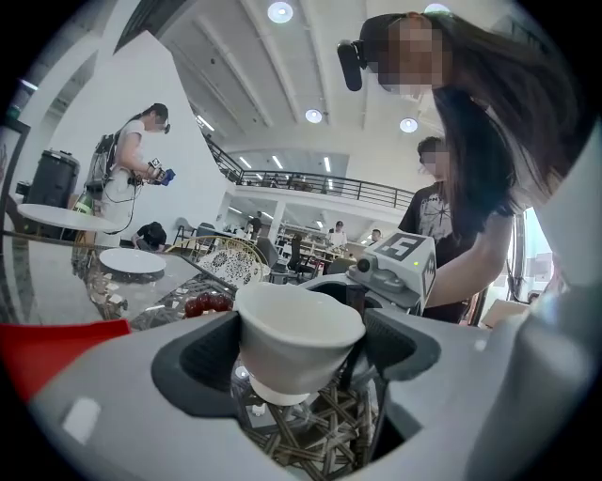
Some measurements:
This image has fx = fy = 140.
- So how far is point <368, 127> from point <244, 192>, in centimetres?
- roughly 510 cm
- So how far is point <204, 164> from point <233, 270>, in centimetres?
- roughly 322 cm
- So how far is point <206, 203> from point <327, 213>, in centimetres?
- roughly 366 cm
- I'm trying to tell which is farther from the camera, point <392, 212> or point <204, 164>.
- point <392, 212>
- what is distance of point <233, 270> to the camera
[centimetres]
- roughly 71 cm
